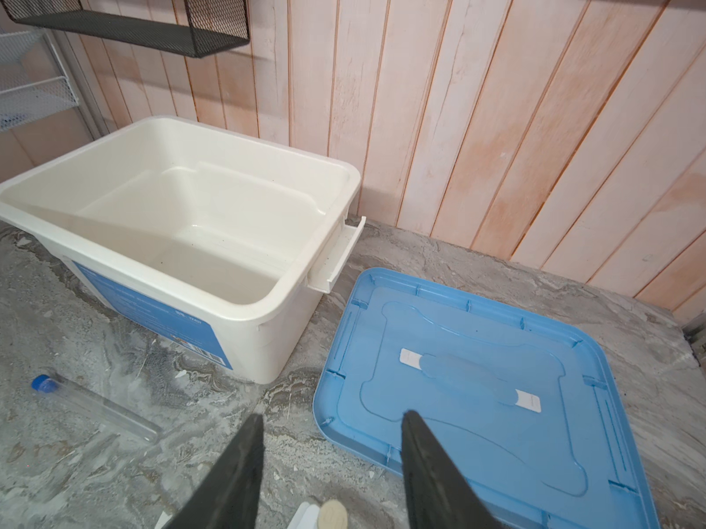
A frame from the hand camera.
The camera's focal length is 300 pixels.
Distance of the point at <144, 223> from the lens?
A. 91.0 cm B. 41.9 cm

B.

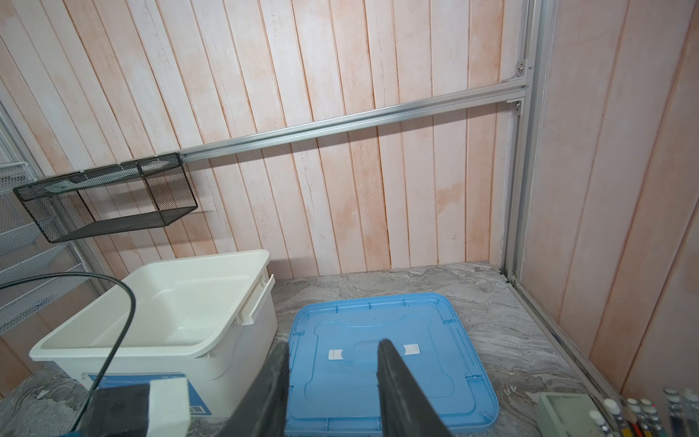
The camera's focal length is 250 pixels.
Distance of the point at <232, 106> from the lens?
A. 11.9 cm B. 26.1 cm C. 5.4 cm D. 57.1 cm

D.

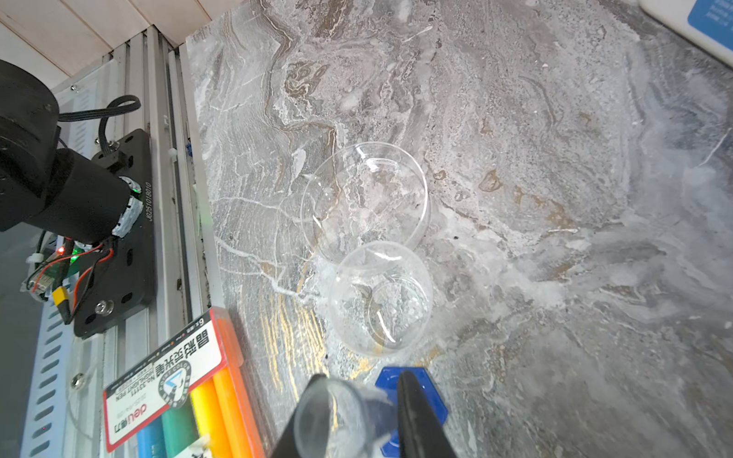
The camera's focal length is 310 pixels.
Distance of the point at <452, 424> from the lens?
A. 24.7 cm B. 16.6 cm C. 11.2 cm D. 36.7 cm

B.

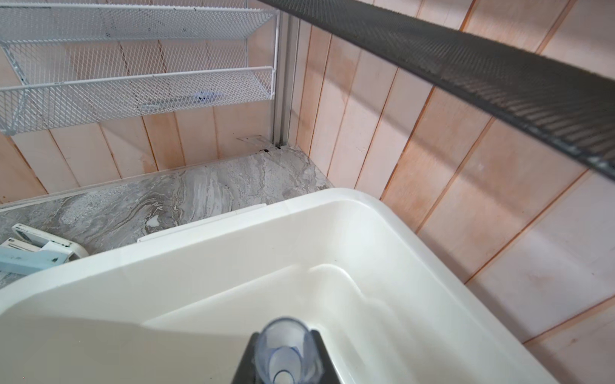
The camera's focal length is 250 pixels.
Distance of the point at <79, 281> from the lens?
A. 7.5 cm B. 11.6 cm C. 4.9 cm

B.

